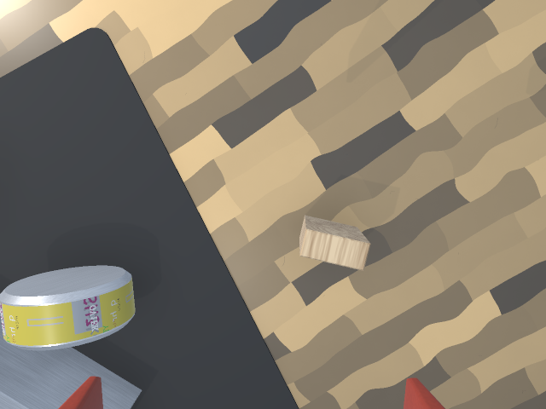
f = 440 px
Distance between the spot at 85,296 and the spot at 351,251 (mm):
169 mm
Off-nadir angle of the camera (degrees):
7 deg
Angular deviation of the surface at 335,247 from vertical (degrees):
90 deg
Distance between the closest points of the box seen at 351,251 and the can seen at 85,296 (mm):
123 mm
